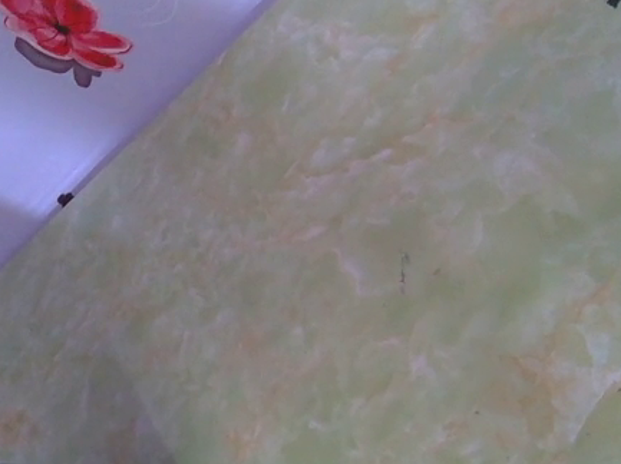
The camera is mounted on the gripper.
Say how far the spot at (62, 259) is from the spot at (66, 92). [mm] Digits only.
183
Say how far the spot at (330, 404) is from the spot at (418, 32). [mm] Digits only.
253
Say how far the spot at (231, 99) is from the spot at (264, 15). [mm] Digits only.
83
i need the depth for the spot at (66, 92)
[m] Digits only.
0.573
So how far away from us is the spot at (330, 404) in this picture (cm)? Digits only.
33.5
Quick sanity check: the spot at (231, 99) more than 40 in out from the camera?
no
